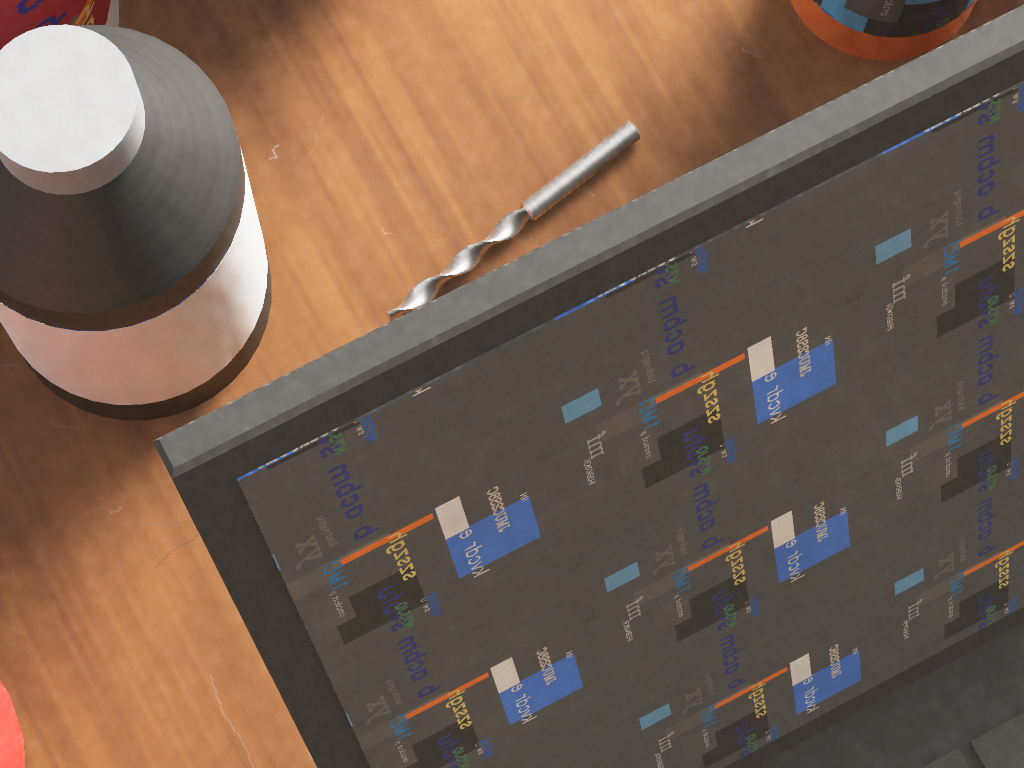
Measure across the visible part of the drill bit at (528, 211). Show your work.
Actual span ≈ 7.5 cm
Edge pixels: (390, 319), (635, 128)
Apparent span = √((635 − 390)² + (319 − 128)²) = 311 px
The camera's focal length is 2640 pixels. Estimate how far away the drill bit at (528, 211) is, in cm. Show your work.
Depth = focal length × actual span / apparent span = 2640 × 7.5 / 311 = 63.7 cm
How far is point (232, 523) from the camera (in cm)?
42.3
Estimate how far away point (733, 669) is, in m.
0.545
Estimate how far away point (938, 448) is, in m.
0.514
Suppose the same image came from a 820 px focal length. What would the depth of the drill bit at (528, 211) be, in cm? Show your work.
Depth = focal length × actual span / apparent span = 820 × 7.5 / 311 = 19.8 cm
